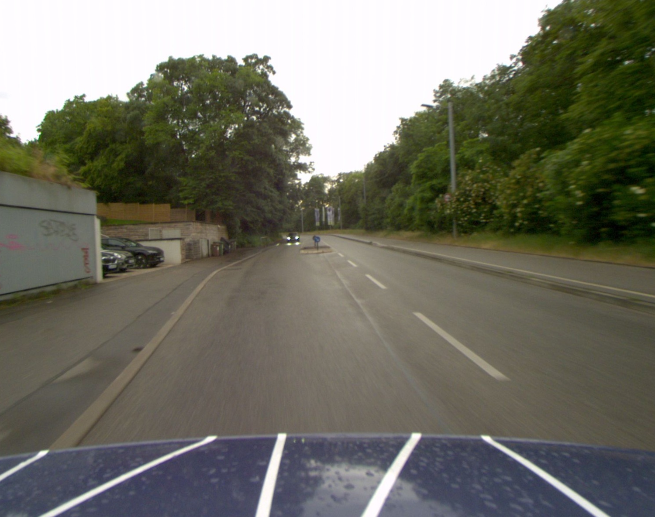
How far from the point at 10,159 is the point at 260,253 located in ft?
73.4

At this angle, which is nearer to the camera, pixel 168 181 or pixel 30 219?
pixel 30 219

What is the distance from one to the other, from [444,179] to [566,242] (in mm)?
14835

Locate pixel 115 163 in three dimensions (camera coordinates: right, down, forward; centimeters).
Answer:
(-1985, -880, 3432)

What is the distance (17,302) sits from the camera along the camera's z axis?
8.45 meters

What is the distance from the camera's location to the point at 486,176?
2409 centimetres

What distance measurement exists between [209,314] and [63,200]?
607cm

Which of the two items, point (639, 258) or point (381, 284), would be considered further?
point (639, 258)

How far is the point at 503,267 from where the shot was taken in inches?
445

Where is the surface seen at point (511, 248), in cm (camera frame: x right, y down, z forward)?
(698, -44, 1645)

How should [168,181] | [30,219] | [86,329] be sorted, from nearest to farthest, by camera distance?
[86,329]
[30,219]
[168,181]

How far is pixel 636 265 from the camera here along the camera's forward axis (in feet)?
33.6

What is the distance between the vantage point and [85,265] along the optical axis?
11268mm

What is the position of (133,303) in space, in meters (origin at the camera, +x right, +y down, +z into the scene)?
(-4.74, 1.10, 9.18)

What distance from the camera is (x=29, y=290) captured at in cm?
887

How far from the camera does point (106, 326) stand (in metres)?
7.03

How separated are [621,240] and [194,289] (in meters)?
12.4

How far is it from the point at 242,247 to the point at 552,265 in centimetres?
3139

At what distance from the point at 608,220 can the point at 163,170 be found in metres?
35.7

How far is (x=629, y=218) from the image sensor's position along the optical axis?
13.6 m

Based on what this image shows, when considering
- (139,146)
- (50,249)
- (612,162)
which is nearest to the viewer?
(50,249)

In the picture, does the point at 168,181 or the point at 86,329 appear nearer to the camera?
the point at 86,329

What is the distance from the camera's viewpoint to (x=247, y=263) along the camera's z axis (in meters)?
20.8
